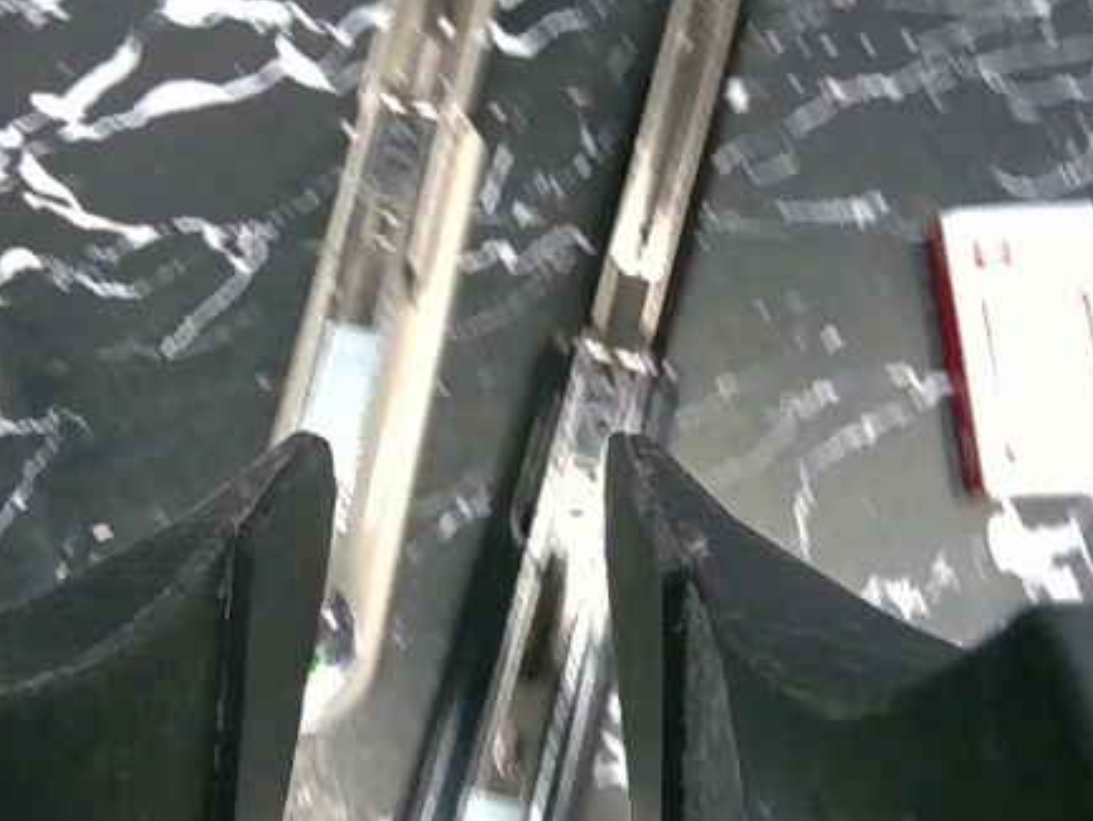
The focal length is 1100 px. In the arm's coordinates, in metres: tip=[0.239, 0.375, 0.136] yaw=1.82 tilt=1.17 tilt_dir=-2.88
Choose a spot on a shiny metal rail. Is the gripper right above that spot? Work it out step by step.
Shiny metal rail: pixel (357, 392)
Going straight down, the gripper lands at: (497, 547)
Error right in the image ~ -0.030 m
Error up in the image ~ 0.031 m
Image right, in the arm's axes = (cos(yaw), sin(yaw)) = (cos(1.82), sin(1.82)) = (-0.247, 0.969)
Image up, in the arm's axes = (-sin(yaw), cos(yaw)) = (-0.969, -0.247)
Move = error right * image right + error up * image up = -0.030 * (-0.247, 0.969) + 0.031 * (-0.969, -0.247) = (-0.023, -0.037) m
Target = tip + move = (0.239, 0.375) + (-0.023, -0.037) = (0.216, 0.338) m
Length of the move = sqrt((-0.023)**2 + (-0.037)**2) = 0.044 m
Lined up (within 0.02 m)? 0.044 >= 0.02, so no
